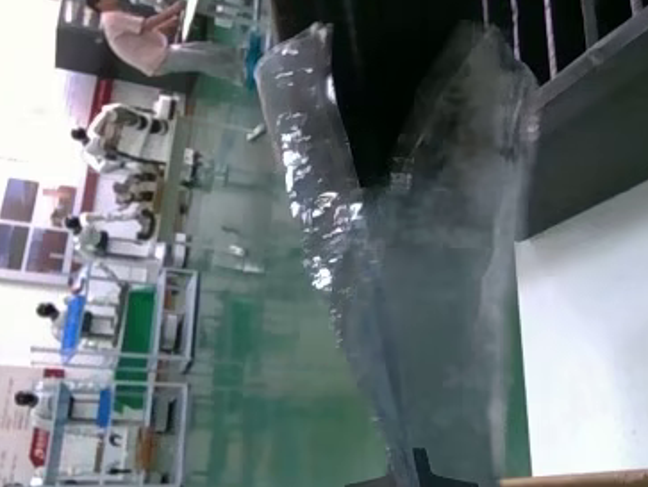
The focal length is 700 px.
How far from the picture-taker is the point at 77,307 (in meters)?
6.448

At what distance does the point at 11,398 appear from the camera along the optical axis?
702.4 cm

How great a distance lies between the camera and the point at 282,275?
4485 mm

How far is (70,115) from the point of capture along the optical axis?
785.2cm

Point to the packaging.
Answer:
(413, 239)

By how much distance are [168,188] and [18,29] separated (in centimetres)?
454.1

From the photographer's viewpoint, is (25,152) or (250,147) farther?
(25,152)

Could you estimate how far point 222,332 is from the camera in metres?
5.900

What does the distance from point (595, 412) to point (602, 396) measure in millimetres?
15

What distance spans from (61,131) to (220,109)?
75.70 inches

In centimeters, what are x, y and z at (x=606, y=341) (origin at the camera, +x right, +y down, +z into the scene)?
(22.6, 7.9, 54.7)

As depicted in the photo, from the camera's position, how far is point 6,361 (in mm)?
7124

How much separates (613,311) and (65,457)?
6.712m

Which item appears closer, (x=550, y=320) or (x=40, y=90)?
(x=550, y=320)

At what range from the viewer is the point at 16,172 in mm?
7595

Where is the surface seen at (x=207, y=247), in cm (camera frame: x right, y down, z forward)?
(-111.6, 2.9, 695.5)

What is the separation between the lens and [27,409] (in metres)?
7.031

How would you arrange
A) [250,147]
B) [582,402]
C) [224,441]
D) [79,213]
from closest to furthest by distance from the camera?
[582,402] → [224,441] → [250,147] → [79,213]
